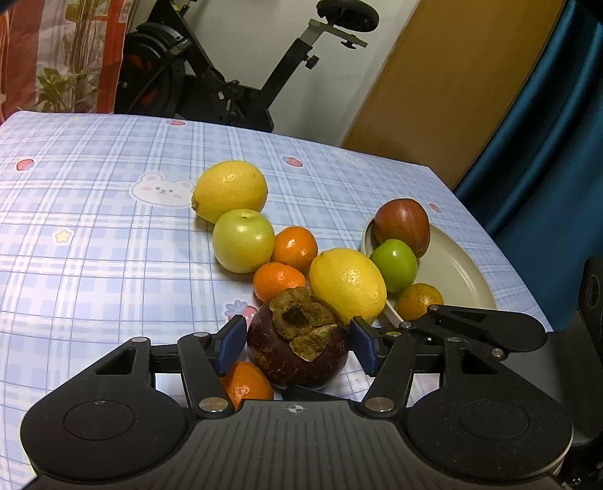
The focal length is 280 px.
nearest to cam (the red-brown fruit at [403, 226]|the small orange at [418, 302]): The small orange
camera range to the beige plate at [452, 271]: 316 mm
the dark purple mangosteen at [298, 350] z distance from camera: 130 mm
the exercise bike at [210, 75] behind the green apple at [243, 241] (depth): 492 mm
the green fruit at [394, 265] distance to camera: 227 mm
